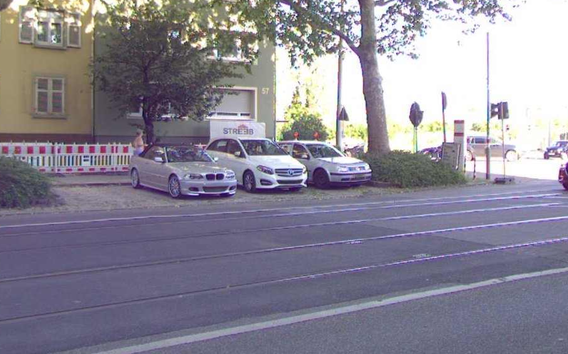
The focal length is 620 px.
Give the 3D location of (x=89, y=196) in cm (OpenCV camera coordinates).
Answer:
(-470, 46, 1469)

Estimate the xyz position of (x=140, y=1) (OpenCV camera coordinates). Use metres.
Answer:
(-6.03, -7.07, 25.06)

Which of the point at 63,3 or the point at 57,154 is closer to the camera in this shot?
the point at 57,154

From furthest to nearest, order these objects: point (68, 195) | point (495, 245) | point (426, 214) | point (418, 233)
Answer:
point (68, 195), point (426, 214), point (418, 233), point (495, 245)

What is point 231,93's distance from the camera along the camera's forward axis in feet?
104

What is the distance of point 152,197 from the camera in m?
14.9

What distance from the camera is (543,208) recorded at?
12.6 metres

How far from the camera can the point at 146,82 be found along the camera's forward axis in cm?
2462

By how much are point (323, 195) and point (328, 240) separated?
7750 mm

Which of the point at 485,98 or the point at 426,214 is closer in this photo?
the point at 426,214

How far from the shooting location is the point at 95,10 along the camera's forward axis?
26.8 m

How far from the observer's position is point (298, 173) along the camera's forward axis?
58.7 feet

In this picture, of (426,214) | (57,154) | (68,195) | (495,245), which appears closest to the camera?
(495,245)

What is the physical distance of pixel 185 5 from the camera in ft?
96.3

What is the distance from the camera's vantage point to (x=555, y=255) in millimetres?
7641

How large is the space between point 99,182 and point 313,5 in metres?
9.24

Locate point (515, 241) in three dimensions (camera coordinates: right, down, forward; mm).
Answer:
(3109, 818, 8586)

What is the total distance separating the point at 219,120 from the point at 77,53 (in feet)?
23.9

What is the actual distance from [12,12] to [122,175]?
34.8 ft

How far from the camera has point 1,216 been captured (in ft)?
34.6

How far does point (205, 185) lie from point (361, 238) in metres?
7.85

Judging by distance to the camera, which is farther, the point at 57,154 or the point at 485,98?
the point at 485,98

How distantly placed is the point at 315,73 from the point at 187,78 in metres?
39.3
